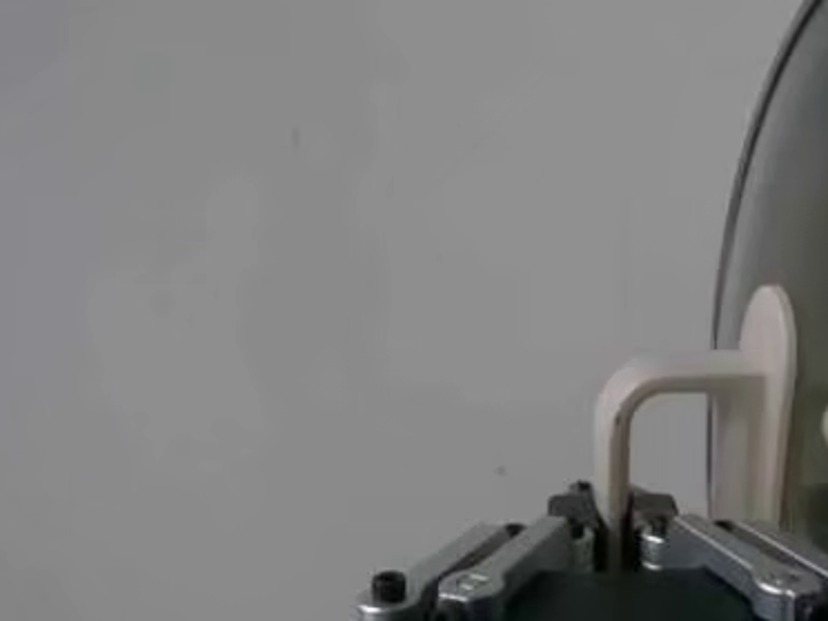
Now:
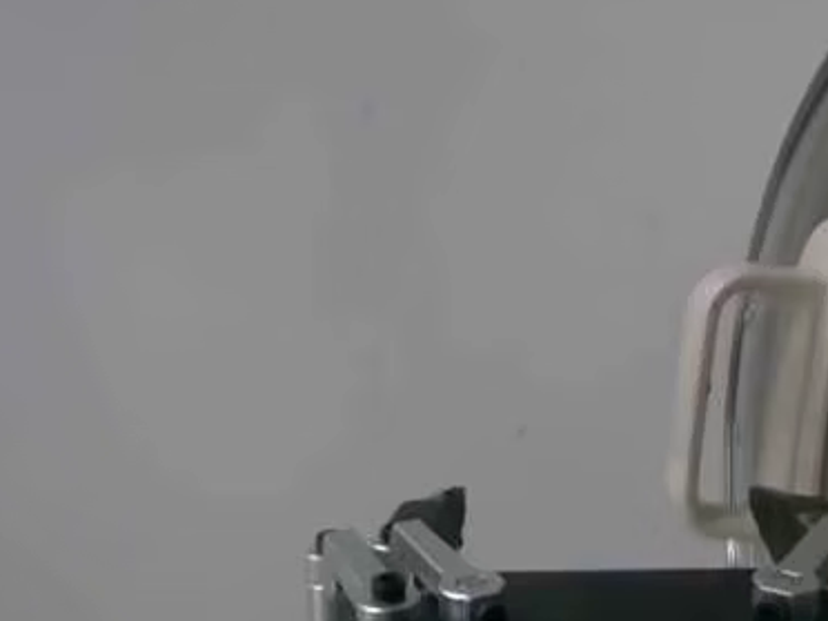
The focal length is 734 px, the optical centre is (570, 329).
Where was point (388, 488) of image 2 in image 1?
[376, 544]
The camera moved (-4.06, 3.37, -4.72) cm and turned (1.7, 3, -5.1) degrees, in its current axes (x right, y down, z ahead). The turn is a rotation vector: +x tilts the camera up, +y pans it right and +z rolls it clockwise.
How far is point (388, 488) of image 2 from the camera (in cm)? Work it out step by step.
Match in image 1: (376, 544)
Lens distortion: small
Corrected for the turn = (376, 544) rotated by (-1.7, -3, 5.1) degrees = (312, 551)
Shift in x = 312 - 388 = -76 px
Pixels from centre = 312 - 570 = -258 px
Depth = (focal length * move right - pixels from centre * move ahead) / shift = (734 * (-4.06) - (-258) * (-4.72)) / (-76) = (-2980.04 - 1217.76) / (-76) = -4197.8 / (-76) = 55.2 cm
